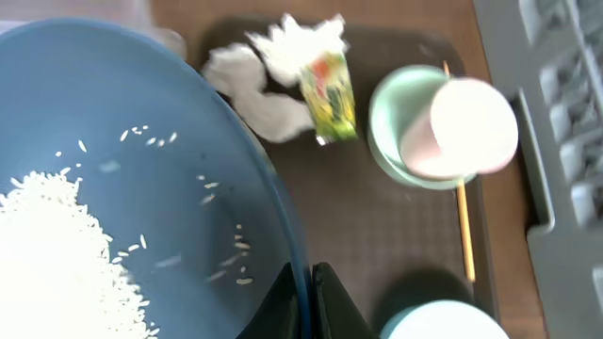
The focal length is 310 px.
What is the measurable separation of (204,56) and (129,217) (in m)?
0.237

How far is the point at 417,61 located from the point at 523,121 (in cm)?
13.2

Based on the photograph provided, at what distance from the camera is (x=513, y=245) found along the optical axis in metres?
0.319

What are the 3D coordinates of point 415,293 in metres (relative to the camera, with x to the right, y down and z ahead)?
(0.108, 0.119, 0.294)

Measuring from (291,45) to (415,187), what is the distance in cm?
19.6

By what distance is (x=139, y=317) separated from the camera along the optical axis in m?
0.136

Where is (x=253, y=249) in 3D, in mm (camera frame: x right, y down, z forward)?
(-20, 31, 121)

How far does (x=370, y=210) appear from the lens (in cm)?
31.1

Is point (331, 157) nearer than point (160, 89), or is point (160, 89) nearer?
point (160, 89)

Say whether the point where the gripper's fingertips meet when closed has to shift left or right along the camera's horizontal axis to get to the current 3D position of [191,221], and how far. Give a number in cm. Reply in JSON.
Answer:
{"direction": "left", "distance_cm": 4.8}

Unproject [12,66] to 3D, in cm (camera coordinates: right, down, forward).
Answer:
(-11.4, -4.1, 11.9)

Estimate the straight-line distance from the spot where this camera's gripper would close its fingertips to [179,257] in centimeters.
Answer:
6.8

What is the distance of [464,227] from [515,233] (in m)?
0.060

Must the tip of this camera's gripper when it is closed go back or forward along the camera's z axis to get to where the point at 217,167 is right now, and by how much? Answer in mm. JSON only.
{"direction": "forward", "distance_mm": 30}

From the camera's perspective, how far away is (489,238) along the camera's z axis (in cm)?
31.6

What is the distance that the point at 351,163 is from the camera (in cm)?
32.1

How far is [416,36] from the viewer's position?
14.42 inches

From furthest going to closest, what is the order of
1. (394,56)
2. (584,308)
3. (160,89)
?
(394,56), (584,308), (160,89)

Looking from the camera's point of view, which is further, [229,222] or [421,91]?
[421,91]

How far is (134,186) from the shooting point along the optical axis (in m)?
0.141

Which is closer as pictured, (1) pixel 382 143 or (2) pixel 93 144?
(2) pixel 93 144

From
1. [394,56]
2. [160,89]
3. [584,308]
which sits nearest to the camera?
[160,89]

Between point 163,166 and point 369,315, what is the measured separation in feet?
0.782

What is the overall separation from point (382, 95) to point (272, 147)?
4.72 inches

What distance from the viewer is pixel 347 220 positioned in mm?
305

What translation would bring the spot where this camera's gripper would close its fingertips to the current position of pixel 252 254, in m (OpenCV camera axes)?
(-0.019, 0.000, 0.026)

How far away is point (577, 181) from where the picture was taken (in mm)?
278
